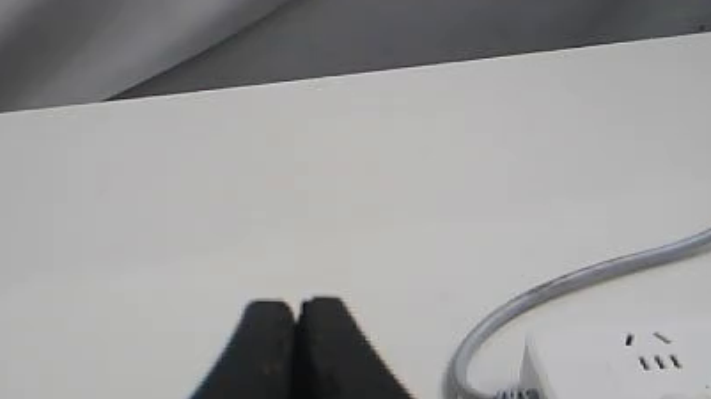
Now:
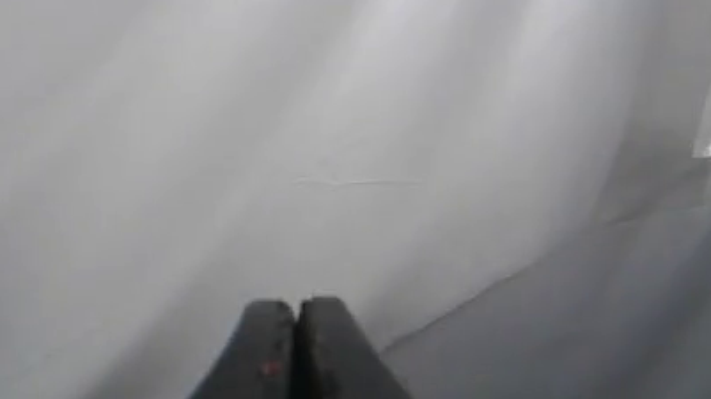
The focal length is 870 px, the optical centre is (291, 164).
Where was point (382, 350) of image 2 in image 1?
out of view
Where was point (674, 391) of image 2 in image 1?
[653, 25]
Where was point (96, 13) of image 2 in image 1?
out of view
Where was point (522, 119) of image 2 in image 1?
out of view
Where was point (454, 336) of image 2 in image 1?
out of view
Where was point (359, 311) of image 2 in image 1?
out of view
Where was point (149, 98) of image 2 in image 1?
out of view
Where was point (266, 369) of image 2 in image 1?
on the gripper
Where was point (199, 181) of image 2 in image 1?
out of view
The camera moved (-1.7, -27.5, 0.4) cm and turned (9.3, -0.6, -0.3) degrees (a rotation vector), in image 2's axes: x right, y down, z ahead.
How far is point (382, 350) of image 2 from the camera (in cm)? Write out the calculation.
Same point in image 1: out of view, so can't triangulate
Depth ~ 98.6 cm
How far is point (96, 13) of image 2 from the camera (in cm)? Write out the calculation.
Same point in image 1: out of view, so can't triangulate
Depth ~ 80.0 cm
